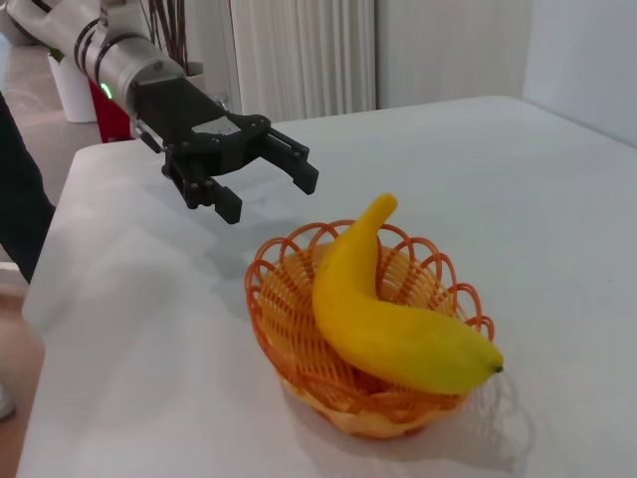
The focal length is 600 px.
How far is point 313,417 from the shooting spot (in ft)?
1.03

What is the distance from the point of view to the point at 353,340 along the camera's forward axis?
291 mm

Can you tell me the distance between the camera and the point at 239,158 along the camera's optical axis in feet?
1.51

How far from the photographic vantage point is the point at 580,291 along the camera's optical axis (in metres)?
0.41

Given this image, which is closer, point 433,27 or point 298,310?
point 298,310

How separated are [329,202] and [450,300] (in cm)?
23.4

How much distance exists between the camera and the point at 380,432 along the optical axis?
0.28 meters

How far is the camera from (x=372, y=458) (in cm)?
28.8

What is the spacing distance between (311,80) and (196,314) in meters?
1.65

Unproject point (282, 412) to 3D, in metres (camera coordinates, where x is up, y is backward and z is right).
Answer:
(-0.091, -0.319, -0.022)

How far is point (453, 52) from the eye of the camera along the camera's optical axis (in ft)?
4.46

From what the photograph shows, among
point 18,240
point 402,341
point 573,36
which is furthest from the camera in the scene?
point 18,240

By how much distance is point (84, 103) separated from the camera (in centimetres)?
358.3

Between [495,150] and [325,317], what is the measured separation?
0.42m

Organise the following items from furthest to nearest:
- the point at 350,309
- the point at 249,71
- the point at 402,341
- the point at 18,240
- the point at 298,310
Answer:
the point at 249,71 > the point at 18,240 > the point at 298,310 > the point at 350,309 > the point at 402,341

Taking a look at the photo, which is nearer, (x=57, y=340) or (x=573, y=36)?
(x=57, y=340)

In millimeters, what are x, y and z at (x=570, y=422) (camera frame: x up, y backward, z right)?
(-91, -302, 122)

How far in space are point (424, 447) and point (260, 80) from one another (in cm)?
175.5

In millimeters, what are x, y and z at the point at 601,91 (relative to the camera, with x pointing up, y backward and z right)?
(171, -700, 318)

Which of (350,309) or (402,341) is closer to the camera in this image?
(402,341)

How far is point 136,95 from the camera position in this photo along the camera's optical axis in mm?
499

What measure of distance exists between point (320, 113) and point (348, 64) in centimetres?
18.2

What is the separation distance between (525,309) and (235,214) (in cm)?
20.4
